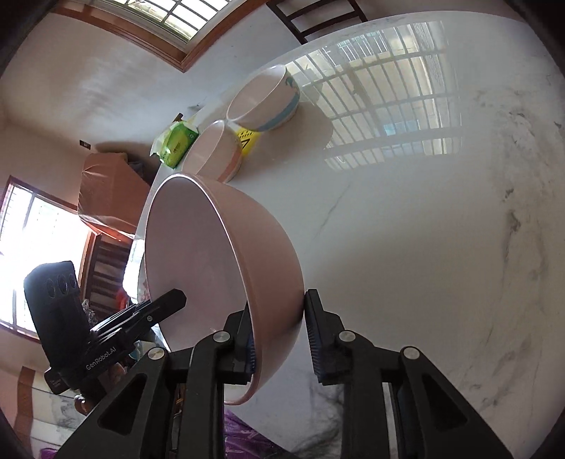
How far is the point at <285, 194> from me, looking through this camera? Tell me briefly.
About 23.5 cm.

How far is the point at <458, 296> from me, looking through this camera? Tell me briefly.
About 10.5 cm.

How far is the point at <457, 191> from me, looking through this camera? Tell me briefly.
About 12.2 cm.

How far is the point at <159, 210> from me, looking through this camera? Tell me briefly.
About 16.5 cm.

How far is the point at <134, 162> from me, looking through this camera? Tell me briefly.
About 199.8 cm.

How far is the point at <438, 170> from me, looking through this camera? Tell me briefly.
About 13.5 cm.

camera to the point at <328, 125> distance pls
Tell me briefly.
Approximately 22.6 cm.

